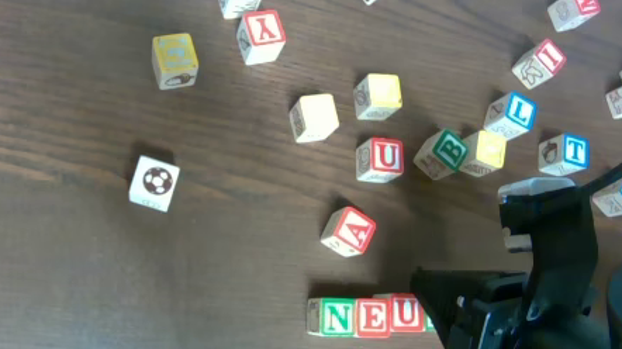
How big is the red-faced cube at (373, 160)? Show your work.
Actual size ≈ 3.9 cm
Opposite edges: (356, 160), (403, 160)
Size in pixels = 403 - 356 = 47 px
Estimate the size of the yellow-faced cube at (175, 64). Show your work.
Actual size ≈ 3.8 cm
Opposite edges: (171, 36), (179, 86)
Size in pixels = √((179 - 171)² + (86 - 36)²) = 51 px
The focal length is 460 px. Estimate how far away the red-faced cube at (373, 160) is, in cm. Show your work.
Depth = focal length × actual size / size in pixels = 460 × 3.9 / 47 = 38.2 cm
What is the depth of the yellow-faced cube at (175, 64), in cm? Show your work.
Depth = focal length × actual size / size in pixels = 460 × 3.8 / 51 = 34.3 cm
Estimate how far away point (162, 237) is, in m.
0.364
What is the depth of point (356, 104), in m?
0.419
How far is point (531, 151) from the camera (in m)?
0.467
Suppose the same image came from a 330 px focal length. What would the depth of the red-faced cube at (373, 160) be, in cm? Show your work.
Depth = focal length × actual size / size in pixels = 330 × 3.9 / 47 = 27.4 cm
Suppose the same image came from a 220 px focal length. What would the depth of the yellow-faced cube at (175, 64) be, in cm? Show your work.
Depth = focal length × actual size / size in pixels = 220 × 3.8 / 51 = 16.4 cm
